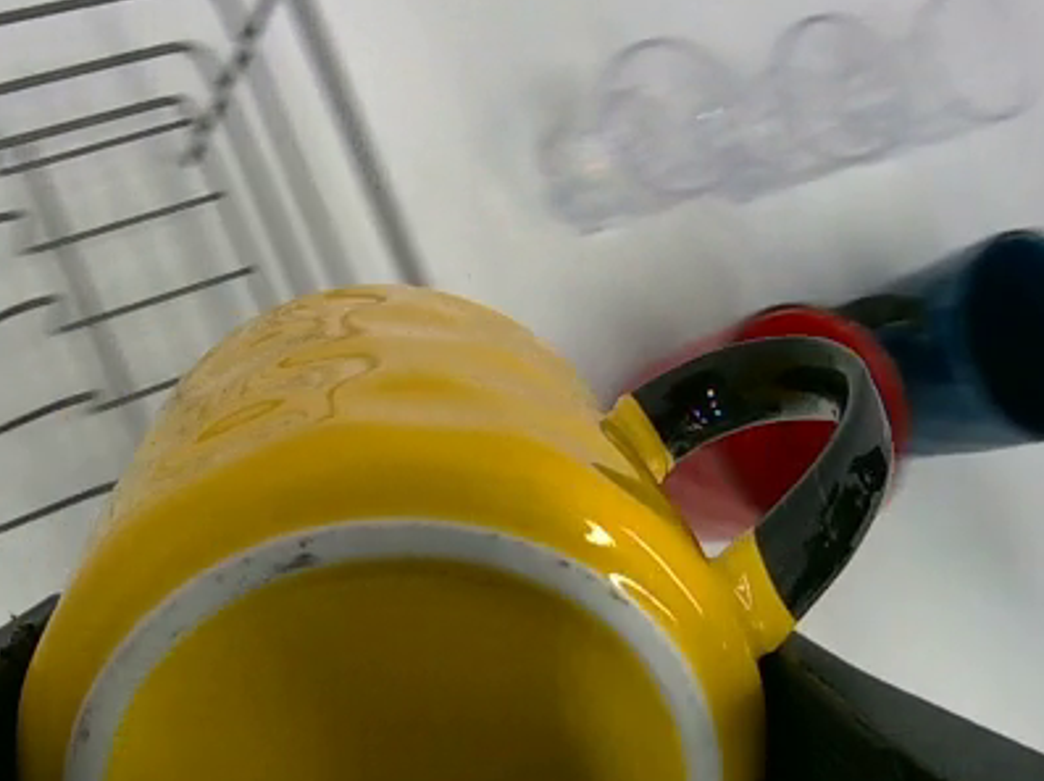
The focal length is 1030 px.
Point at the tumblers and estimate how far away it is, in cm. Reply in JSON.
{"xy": [782, 90], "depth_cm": 49.9}
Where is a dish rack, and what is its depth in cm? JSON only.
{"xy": [340, 117], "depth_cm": 42.9}
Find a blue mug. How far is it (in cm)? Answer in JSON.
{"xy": [1005, 337], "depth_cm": 46.6}
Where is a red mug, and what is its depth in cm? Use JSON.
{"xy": [729, 482], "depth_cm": 37.6}
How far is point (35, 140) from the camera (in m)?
0.386
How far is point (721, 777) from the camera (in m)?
0.101
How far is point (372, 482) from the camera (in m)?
0.091
